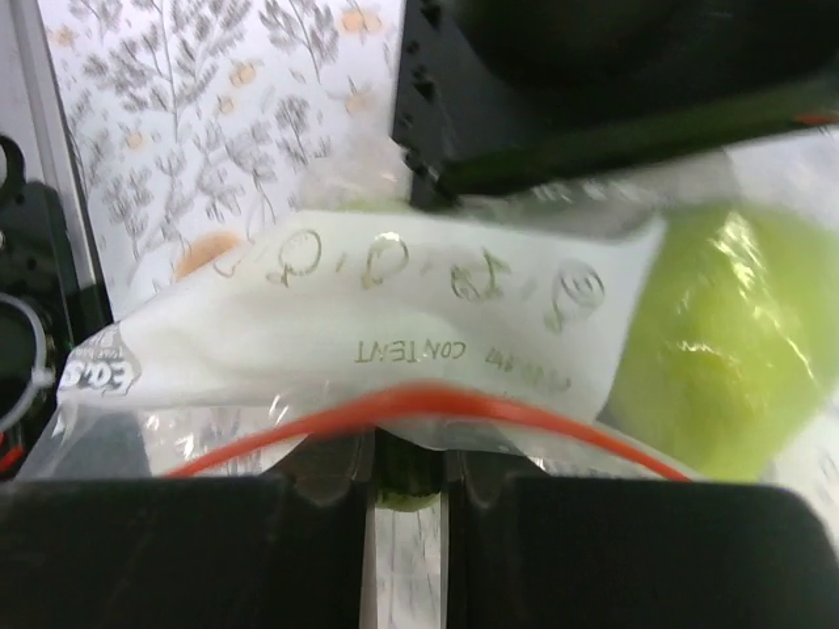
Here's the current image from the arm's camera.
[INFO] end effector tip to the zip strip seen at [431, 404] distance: 4.2 cm
